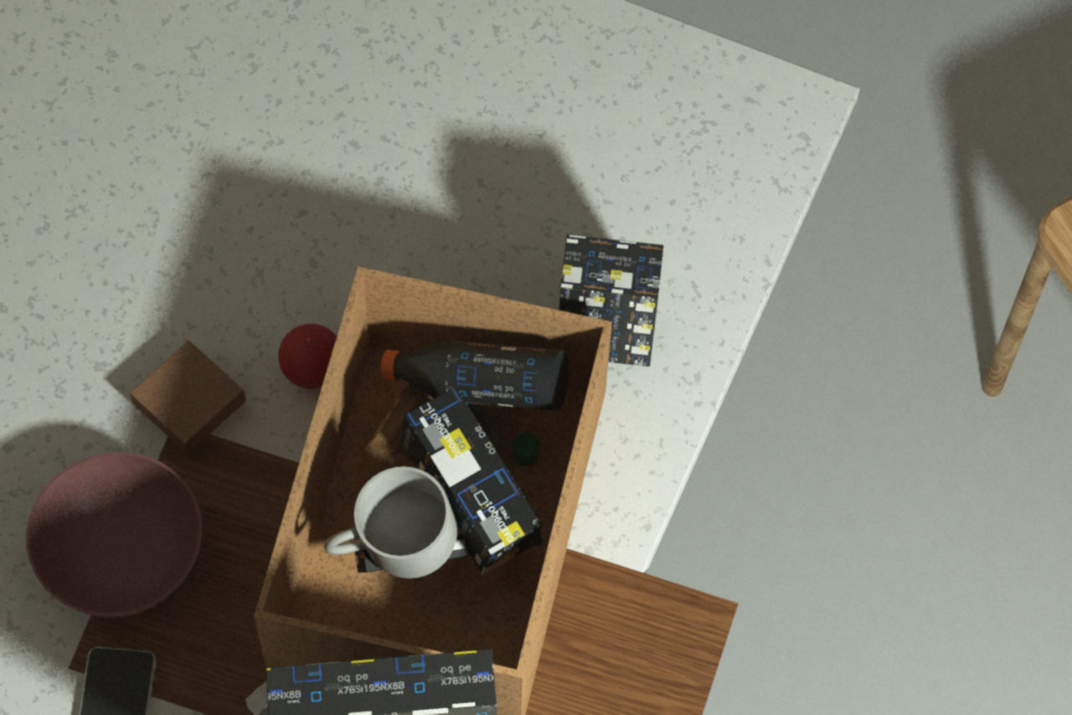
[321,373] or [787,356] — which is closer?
[321,373]

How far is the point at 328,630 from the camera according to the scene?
8.486ft

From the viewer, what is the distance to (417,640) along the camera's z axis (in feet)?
9.052

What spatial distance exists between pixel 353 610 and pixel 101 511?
0.916 ft

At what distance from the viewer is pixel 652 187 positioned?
2.984 m

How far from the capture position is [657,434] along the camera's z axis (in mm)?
2861

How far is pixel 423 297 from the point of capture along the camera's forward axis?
9.062 ft

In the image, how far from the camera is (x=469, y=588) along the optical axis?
9.132ft

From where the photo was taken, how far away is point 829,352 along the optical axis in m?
3.742

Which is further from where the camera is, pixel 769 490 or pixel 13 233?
pixel 769 490

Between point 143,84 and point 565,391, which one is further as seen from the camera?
point 143,84

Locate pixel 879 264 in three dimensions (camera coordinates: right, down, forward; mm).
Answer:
(475, -129, 3800)

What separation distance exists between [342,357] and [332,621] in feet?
0.880

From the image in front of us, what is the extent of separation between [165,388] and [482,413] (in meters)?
0.329

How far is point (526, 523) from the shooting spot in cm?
265.4

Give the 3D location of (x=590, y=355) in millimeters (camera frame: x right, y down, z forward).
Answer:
(55, -2, 2792)

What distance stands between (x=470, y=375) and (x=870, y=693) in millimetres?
1026
